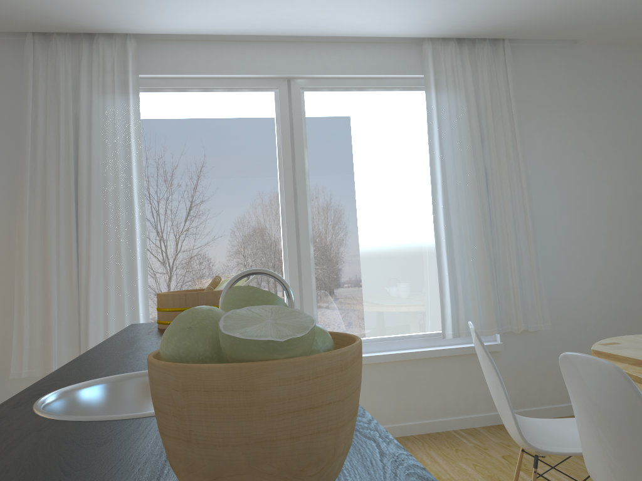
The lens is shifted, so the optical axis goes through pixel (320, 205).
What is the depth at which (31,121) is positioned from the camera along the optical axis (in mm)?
3411

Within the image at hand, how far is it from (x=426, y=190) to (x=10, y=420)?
338 cm

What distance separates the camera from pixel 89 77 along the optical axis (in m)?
3.52

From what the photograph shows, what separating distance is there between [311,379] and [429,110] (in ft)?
12.0

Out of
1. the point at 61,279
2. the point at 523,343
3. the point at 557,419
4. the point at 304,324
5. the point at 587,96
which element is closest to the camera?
the point at 304,324

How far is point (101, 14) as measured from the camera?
3263 millimetres

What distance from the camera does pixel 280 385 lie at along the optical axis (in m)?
0.44

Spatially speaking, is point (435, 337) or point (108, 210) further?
point (435, 337)

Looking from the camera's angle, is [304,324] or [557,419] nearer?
[304,324]

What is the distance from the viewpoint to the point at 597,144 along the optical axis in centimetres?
417

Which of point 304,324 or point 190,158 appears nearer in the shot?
point 304,324

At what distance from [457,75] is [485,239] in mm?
1181

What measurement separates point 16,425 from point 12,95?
318 cm

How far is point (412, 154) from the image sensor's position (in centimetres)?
400

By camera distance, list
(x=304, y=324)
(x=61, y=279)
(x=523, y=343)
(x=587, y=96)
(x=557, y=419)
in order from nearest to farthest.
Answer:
(x=304, y=324), (x=557, y=419), (x=61, y=279), (x=523, y=343), (x=587, y=96)

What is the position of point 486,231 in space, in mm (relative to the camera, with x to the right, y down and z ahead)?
(1141, 178, 3817)

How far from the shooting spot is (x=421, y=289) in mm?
3897

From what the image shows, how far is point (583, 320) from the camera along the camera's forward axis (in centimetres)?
398

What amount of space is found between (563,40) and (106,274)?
3659mm

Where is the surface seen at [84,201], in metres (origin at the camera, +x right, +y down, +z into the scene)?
(-1.44, -0.03, 3.38)

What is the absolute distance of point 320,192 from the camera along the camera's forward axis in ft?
12.6

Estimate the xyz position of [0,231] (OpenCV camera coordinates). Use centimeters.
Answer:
(-195, 16, 337)

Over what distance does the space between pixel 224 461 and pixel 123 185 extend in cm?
327
